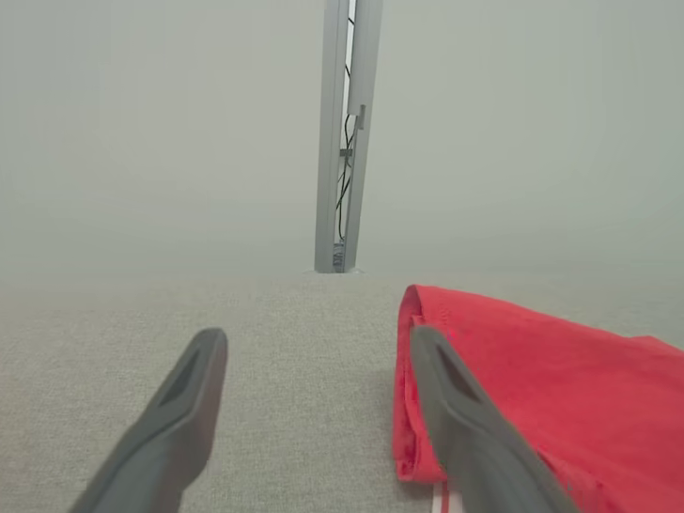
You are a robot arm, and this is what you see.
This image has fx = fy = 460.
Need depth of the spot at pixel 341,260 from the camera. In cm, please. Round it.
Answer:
Approximately 79cm.
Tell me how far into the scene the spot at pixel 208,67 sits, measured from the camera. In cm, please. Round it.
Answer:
Estimated at 64cm.
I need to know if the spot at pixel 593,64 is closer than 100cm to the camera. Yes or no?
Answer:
yes
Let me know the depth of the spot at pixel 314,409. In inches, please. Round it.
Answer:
Estimated at 11in.
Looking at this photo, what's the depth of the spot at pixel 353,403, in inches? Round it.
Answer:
Roughly 11in from the viewpoint.
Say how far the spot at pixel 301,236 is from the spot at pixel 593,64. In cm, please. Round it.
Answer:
approx 50cm
